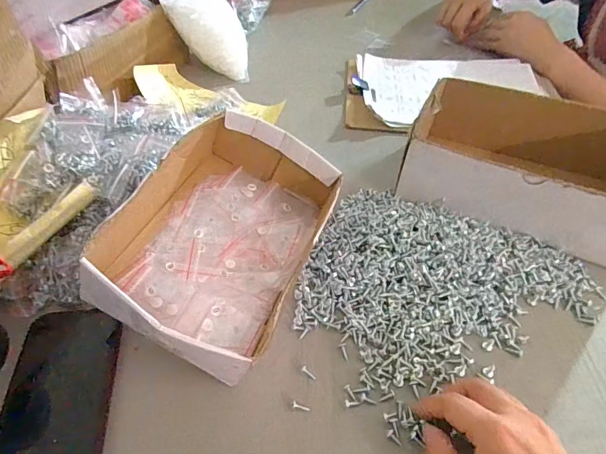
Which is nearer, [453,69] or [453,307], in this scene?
[453,307]

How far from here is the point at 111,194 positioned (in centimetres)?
41.4

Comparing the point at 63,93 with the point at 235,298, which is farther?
the point at 63,93

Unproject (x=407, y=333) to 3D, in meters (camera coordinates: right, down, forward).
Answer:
(0.094, 0.097, 0.388)

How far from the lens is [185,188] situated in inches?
17.76

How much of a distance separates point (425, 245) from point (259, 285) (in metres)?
0.169

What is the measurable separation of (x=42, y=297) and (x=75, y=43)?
0.389m

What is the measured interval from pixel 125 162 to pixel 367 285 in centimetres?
28.4

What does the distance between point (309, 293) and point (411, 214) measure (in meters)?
0.142

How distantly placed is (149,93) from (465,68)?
0.554 metres

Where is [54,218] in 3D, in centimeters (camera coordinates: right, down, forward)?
(-24.4, -0.8, 38.9)

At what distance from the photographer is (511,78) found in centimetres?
75.3

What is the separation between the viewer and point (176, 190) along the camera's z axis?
0.434 metres

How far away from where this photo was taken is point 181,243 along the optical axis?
1.321ft

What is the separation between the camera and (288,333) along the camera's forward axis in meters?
0.388

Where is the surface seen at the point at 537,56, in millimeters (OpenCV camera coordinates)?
(416, -305, 781)

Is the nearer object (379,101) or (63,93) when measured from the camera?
(63,93)

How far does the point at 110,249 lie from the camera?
0.375 meters

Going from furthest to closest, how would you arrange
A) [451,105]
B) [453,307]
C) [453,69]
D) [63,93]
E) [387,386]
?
[453,69] > [451,105] > [63,93] > [453,307] > [387,386]

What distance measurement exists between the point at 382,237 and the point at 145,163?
0.868 feet

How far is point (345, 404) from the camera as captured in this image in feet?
1.121

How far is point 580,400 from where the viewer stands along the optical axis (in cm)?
36.6

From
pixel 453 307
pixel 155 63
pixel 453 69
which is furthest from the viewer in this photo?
pixel 453 69
